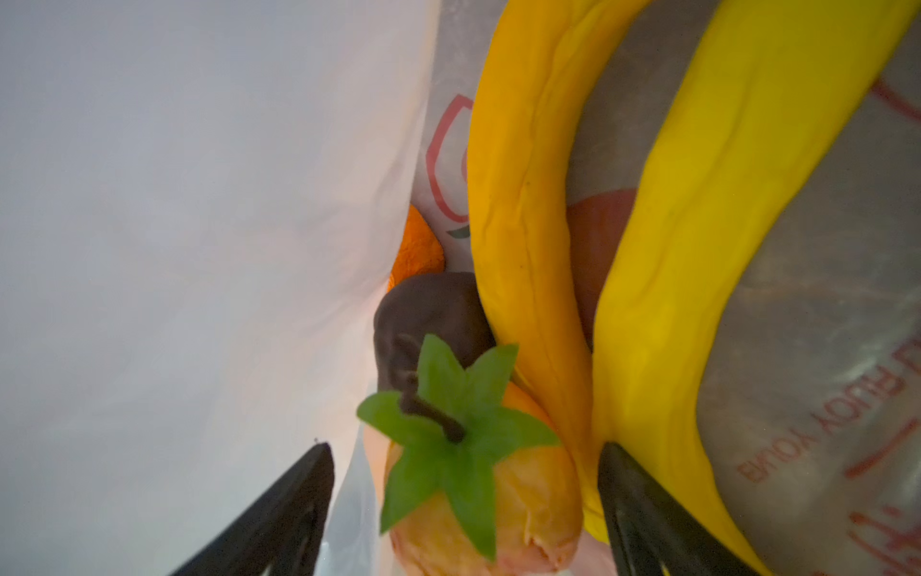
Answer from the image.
Straight-line range from the fingertips to the yellow-orange fruit at (528,502): 2.1 centimetres.
